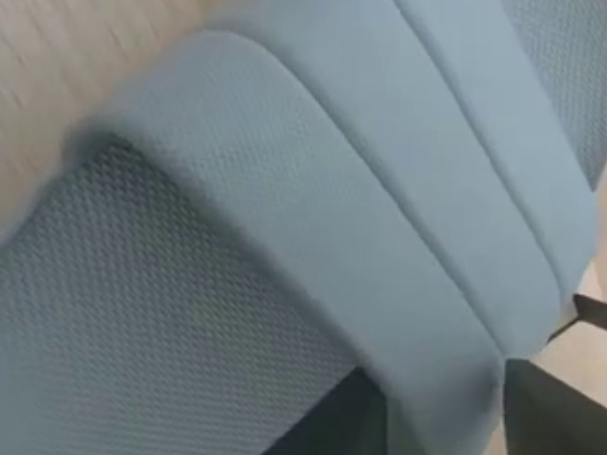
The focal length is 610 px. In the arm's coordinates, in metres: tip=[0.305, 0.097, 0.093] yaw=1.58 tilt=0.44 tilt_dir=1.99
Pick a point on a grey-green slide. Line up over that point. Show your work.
Grey-green slide: pixel (270, 217)
Going straight down, the gripper lands at: (444, 374)
Gap right in the picture ≈ -0.030 m
Gap up in the picture ≈ 0.029 m
Picture right, in the arm's axes = (cos(yaw), sin(yaw)) = (cos(1.58), sin(1.58)) = (-0.009, 1.000)
Picture up, in the arm's axes = (-sin(yaw), cos(yaw)) = (-1.000, -0.009)
Move = gap right × picture right + gap up × picture up = -0.030 × (-0.009, 1.000) + 0.029 × (-1.000, -0.009) = (-0.029, -0.030) m
Goal = tip + move = (0.305, 0.097) + (-0.029, -0.030) = (0.276, 0.067) m
Length of the move = √((-0.029)² + (-0.030)²) = 0.042 m
Already lined up (within 0.02 m)? 0.042 ≥ 0.02, so no
